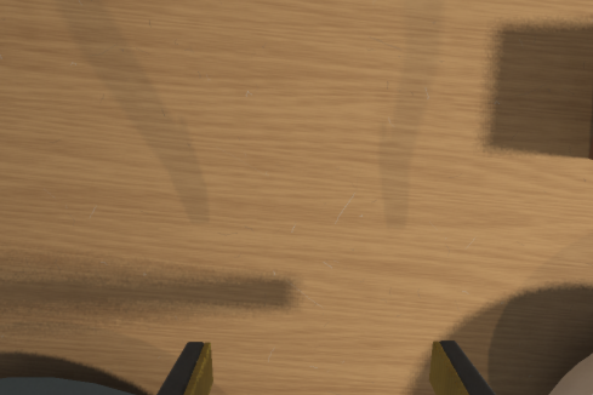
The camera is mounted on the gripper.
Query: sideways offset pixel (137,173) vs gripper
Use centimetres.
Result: left by 7.7
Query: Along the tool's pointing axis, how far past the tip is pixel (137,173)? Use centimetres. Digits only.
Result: 5.0
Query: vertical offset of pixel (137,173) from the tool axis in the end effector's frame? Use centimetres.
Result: up by 5.7
